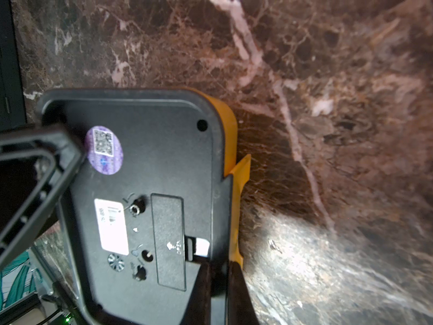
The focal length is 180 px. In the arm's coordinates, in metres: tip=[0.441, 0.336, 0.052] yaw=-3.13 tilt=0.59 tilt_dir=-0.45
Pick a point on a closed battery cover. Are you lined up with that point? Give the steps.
Closed battery cover: at (168, 242)
Spot straight below the gripper: (245, 235)
Gap right in the picture: about -0.028 m
Gap up in the picture: about 0.009 m (as if seen from straight overhead; perspective puts the point's pixel below the landing spot)
Picture right, in the arm's axes = (cos(yaw), sin(yaw)) = (cos(-3.13), sin(-3.13)) = (-1.000, -0.012)
Picture up, in the arm's axes = (-sin(yaw), cos(yaw)) = (0.012, -1.000)
Move = gap right * picture right + gap up * picture up = -0.028 * (-1.000, -0.012) + 0.009 * (0.012, -1.000) = (0.028, -0.009) m
New position = tip + move = (0.441, 0.336) + (0.028, -0.009) = (0.469, 0.327) m
Distance to move = sqrt(0.028^2 + (-0.009)^2) = 0.029 m
Lined up (within 0.02 m)? 0.029 >= 0.02, so no
